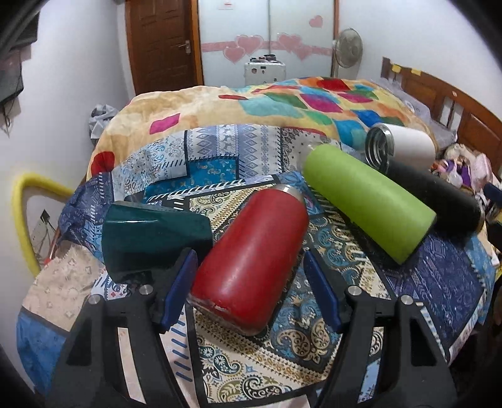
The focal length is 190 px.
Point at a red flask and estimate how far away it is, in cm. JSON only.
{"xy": [241, 279], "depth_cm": 10.2}
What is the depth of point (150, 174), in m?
0.388
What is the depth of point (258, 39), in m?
1.400
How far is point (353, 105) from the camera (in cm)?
67.4
